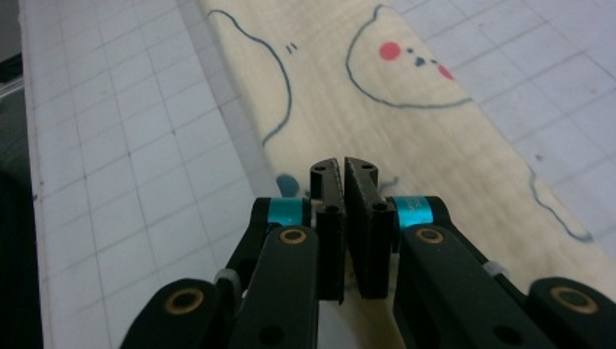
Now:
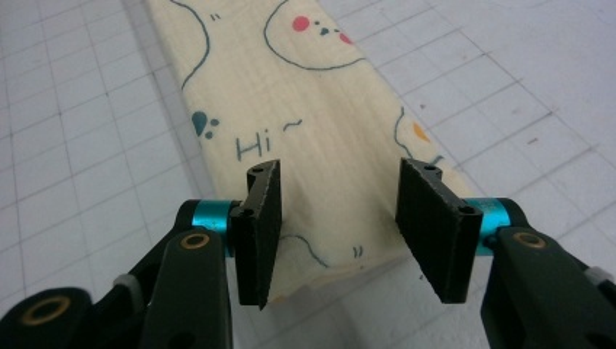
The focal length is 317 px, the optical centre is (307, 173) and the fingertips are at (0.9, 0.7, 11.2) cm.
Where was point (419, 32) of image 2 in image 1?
[530, 57]
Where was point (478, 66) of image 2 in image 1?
[612, 103]
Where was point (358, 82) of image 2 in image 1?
[468, 127]
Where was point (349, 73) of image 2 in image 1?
[454, 115]
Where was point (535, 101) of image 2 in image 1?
out of view
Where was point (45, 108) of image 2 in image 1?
[115, 147]
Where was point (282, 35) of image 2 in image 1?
[367, 65]
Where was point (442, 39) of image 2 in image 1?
[562, 67]
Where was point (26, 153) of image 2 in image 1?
[100, 198]
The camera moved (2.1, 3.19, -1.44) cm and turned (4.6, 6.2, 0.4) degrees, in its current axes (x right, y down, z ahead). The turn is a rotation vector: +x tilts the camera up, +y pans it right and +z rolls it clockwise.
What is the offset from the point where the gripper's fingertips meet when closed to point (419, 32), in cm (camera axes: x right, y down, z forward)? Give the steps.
Match in image 1: (530, 57)
Lens distortion: small
Without the rotation = (530, 57) rotated by (-4.6, -6.2, -0.4) degrees = (477, 90)
Disparity in x = 477 - 419 = 58 px
Pixels from centre = 477 - 307 = 170 px
Depth = (focal length * move right - pixels from centre * move ahead) / disparity = (317 * 2.1 - 170 * (-1.44)) / 58 = (665.7 - (-244.8)) / 58 = 910.5 / 58 = 15.7 cm
Right of the camera = (x - centre x) * depth / focal length = (419 - 307) * 15.7 / 317 = 5.5 cm
Down from the camera = (y - centre y) * depth / focal length = (32 - 173) * 15.7 / 317 = -7.0 cm
Offset = (right, down, depth) - fingertips = (5.5, -7.0, 15.7) - (0.9, 0.7, 11.2) = (4.6, -7.7, 4.5) cm
Would closing now pinch that exact spot? no
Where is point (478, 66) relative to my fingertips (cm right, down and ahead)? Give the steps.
Match in image 1: (612, 103)
Lens distortion: small
Without the rotation = (612, 103) rotated by (-4.6, -6.2, -0.4) degrees = (548, 132)
Disparity in x = 548 - 478 = 70 px
Pixels from centre = 548 - 307 = 241 px
Depth = (focal length * move right - pixels from centre * move ahead) / disparity = (317 * 2.1 - 241 * (-1.44)) / 70 = (665.7 - (-347.04)) / 70 = 1012.74 / 70 = 14.5 cm
Right of the camera = (x - centre x) * depth / focal length = (478 - 307) * 14.5 / 317 = 7.8 cm
Down from the camera = (y - centre y) * depth / focal length = (66 - 173) * 14.5 / 317 = -4.9 cm
Offset = (right, down, depth) - fingertips = (7.8, -4.9, 14.5) - (0.9, 0.7, 11.2) = (6.9, -5.6, 3.3) cm
Would closing now pinch that exact spot? no
